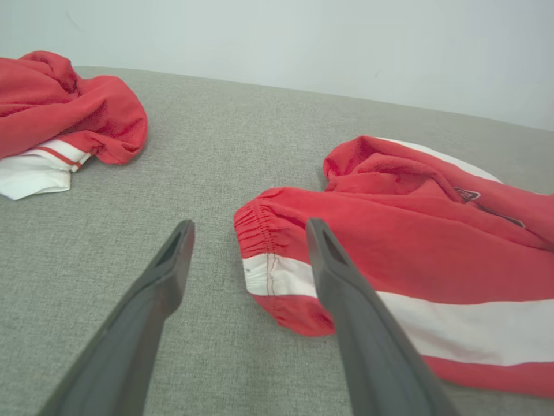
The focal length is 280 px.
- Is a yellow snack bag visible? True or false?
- false
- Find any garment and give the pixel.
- [426, 254]
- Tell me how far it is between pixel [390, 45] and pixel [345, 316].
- 614 millimetres
